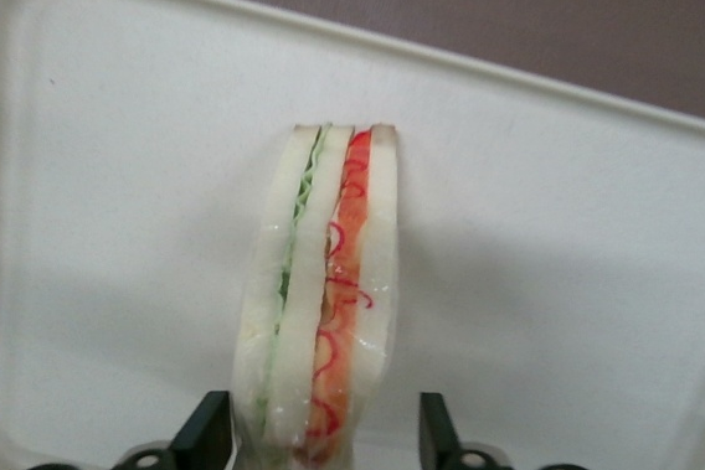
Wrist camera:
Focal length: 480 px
Operator: how much to move the arm left or right and up or down so it lines up with the tray at (579, 309)
Robot: Right 0.117 m and up 0.015 m.
